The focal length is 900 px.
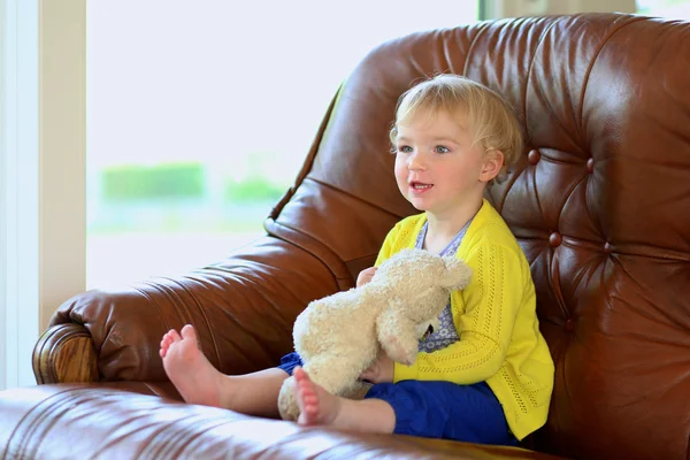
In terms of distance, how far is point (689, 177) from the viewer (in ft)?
5.20

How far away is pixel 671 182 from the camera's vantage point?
1598 millimetres

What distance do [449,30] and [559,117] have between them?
39cm

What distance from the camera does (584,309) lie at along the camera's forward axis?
166 cm

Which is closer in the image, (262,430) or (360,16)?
(262,430)

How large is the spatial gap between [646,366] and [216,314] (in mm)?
785

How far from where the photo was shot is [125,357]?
1555 mm

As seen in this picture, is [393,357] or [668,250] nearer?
[393,357]

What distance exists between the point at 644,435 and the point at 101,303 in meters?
0.97

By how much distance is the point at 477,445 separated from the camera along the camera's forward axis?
1315 mm

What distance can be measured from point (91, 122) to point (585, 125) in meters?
1.15

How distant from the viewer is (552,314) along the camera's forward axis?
1.73 meters

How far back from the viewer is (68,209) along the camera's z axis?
1.94 meters

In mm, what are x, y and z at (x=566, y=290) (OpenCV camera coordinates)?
(424, 116, 1715)

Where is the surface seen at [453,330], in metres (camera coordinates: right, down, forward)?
(0.19, 0.18, 1.58)

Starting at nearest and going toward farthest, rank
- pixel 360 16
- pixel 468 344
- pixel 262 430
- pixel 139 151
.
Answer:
pixel 262 430 < pixel 468 344 < pixel 139 151 < pixel 360 16

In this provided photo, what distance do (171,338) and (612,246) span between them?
32.4 inches

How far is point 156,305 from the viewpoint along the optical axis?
5.36ft

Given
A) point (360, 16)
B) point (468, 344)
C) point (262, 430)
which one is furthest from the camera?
point (360, 16)

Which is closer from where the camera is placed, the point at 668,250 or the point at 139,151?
the point at 668,250

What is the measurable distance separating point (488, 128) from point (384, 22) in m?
1.23

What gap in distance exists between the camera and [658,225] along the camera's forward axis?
1607 millimetres

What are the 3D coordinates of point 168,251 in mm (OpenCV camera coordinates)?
(-475, 57, 2408)
